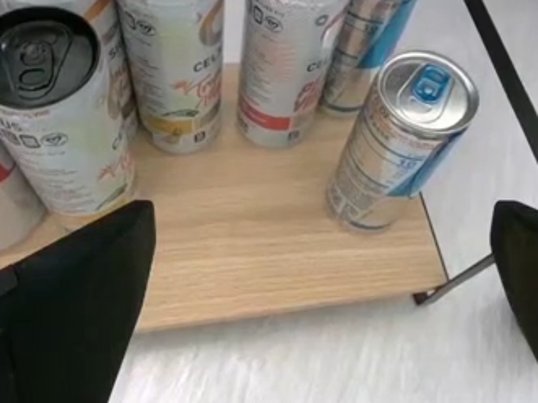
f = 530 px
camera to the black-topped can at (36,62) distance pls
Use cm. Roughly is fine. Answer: 22 centimetres
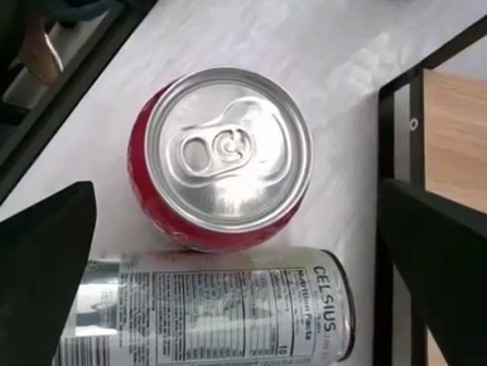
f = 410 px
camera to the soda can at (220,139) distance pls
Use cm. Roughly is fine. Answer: 13 centimetres
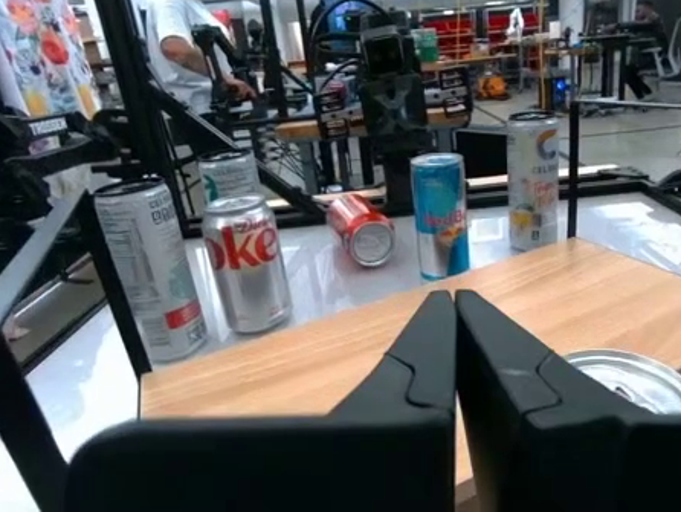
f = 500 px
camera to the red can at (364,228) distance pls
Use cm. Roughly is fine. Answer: 57 centimetres
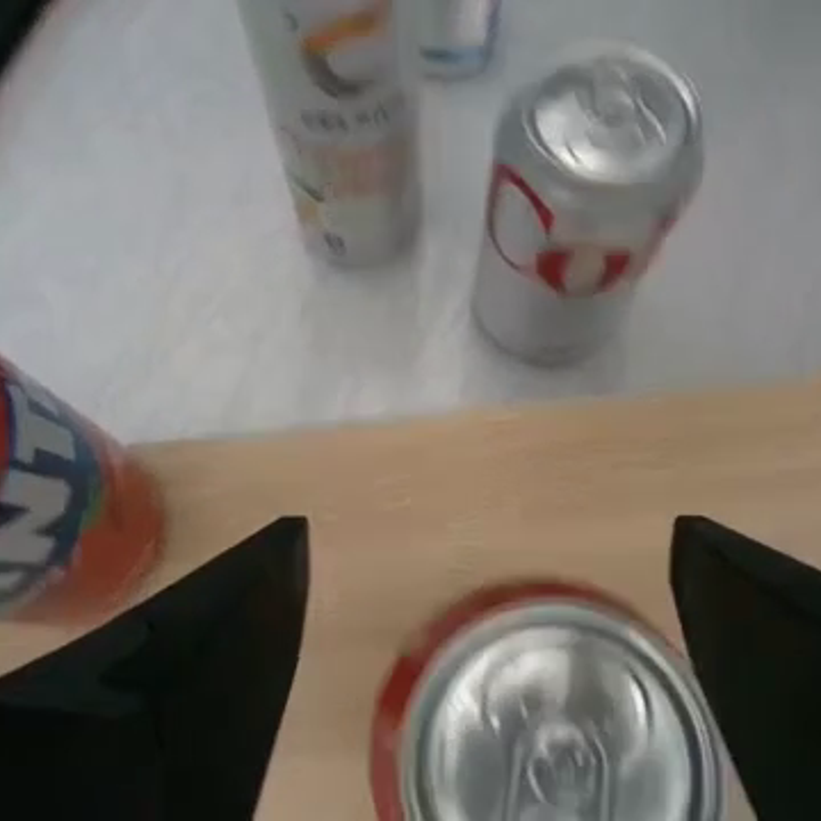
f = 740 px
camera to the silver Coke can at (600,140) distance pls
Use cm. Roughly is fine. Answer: 22 centimetres
